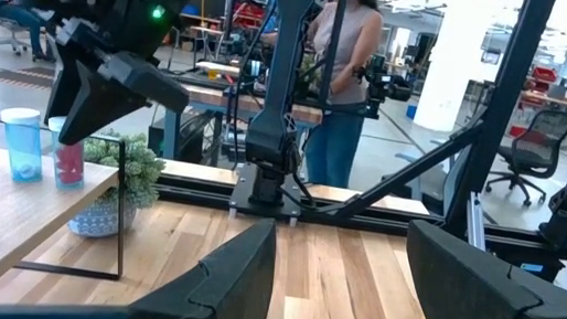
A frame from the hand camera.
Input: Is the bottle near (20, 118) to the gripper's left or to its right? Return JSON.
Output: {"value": "left"}
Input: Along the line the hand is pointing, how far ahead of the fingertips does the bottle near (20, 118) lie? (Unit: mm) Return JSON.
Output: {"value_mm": 207}
